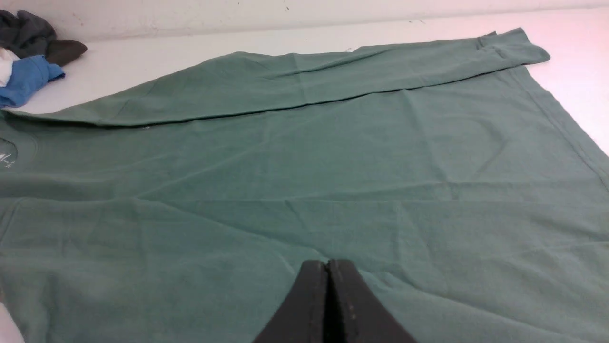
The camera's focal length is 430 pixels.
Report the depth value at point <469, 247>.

30.8 centimetres

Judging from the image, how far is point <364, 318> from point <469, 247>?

24.7 centimetres

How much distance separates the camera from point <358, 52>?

63.3 centimetres

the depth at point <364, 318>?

8.4 centimetres

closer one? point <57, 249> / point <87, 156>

point <57, 249>

